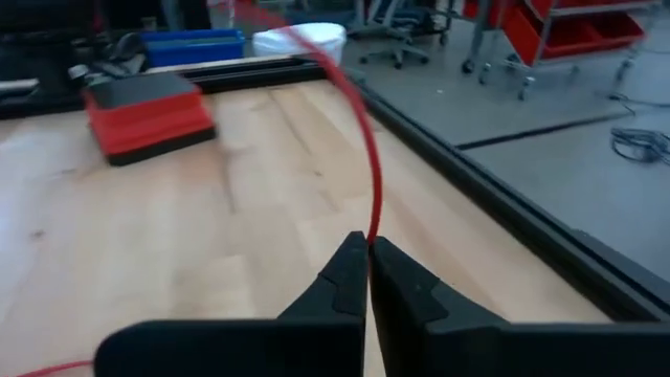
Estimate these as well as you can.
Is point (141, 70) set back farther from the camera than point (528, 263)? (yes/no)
yes
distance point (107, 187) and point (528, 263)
~13.3 in
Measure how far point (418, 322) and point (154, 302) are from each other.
~7.4 in
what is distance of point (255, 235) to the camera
~9.6 in
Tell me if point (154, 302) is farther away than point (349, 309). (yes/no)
yes
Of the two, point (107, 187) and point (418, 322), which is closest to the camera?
point (418, 322)
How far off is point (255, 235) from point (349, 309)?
~7.6 in
